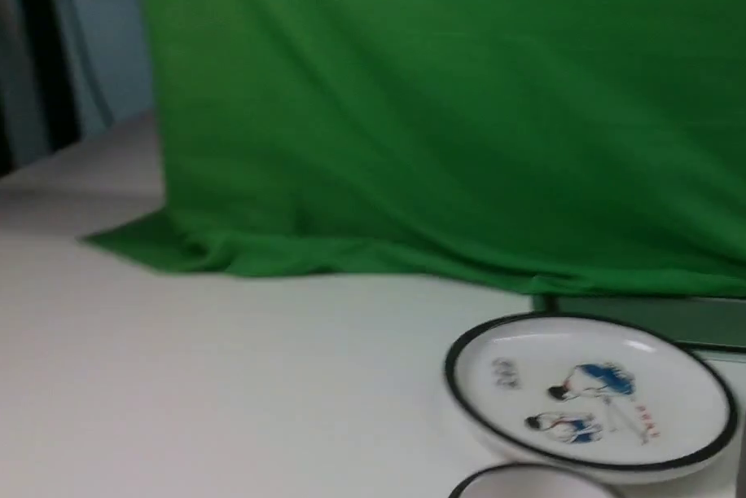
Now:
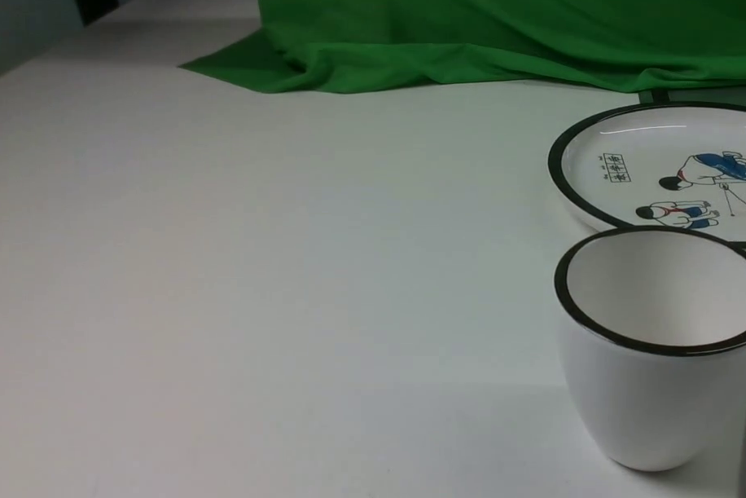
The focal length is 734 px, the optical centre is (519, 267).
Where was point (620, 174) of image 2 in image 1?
[511, 380]
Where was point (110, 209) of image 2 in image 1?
out of view
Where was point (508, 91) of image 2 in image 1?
[408, 287]
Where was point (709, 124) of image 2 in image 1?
[594, 336]
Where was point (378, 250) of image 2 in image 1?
[263, 458]
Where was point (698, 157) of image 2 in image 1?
[582, 368]
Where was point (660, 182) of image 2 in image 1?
[548, 391]
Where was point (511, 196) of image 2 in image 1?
[404, 400]
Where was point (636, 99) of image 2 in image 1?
[528, 303]
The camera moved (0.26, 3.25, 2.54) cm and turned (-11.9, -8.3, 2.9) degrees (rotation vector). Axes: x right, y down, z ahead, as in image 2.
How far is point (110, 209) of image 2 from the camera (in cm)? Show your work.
In image 1: out of view, so can't triangulate
Depth ≈ 46.6 cm
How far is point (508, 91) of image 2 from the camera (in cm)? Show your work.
In image 1: (408, 287)
Lens distortion: small
Without the rotation = (408, 287) rotated by (11.9, 8.3, -2.9) degrees = (512, 136)
Disparity in y = 136 - 91 = 45 px
Pixels from centre = 136 - 267 = -131 px
Depth = (focal length · move down - pixels from centre · move ahead) / disparity = (734 · 3.25 - (-131) · 2.54) / 45 = (2385.5 - (-332.74)) / 45 = 2718.24 / 45 = 60.4 cm
